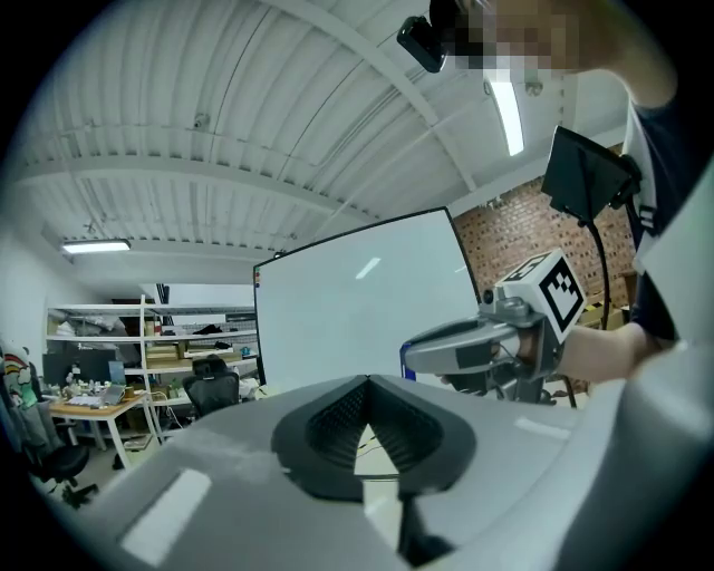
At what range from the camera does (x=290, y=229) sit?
2.375 meters

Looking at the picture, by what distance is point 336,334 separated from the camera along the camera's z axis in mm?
768

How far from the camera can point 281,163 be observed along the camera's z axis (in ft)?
4.406

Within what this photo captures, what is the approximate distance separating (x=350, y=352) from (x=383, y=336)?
168 mm

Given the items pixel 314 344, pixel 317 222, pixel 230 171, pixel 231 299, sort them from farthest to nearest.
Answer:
pixel 231 299 → pixel 317 222 → pixel 230 171 → pixel 314 344

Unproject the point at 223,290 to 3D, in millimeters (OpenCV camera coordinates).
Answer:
(-3761, 44, 3817)

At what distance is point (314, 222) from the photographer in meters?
2.365

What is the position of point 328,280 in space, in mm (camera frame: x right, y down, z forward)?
(-167, -42, 822)

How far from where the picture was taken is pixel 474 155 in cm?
144.0

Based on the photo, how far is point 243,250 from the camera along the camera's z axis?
8.128 ft

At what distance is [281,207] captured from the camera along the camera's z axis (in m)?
1.914

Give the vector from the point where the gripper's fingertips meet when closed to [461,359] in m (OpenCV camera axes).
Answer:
(0.076, 0.007, 0.015)

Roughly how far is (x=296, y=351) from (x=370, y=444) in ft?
1.829

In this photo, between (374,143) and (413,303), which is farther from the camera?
(374,143)

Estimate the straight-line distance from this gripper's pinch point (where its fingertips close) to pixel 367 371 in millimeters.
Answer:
670

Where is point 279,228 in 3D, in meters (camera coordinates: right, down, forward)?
(-1.236, -0.910, 2.284)

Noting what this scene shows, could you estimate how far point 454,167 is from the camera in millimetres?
1722

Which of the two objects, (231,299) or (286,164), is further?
(231,299)

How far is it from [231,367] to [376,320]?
2284 mm

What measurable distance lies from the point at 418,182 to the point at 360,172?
2.658ft

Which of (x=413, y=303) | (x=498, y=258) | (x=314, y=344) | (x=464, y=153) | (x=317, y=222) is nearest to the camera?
(x=413, y=303)

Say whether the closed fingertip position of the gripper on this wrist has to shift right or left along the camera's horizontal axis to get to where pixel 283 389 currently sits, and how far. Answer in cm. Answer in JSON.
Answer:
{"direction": "left", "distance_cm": 43.1}

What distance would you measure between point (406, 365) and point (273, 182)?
2025 mm

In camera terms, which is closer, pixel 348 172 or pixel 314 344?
pixel 314 344

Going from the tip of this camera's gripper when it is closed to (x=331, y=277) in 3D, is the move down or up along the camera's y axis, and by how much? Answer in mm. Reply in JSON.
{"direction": "up", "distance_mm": 111}

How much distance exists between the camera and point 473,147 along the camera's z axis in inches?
52.65

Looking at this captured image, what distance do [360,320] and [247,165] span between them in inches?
71.74
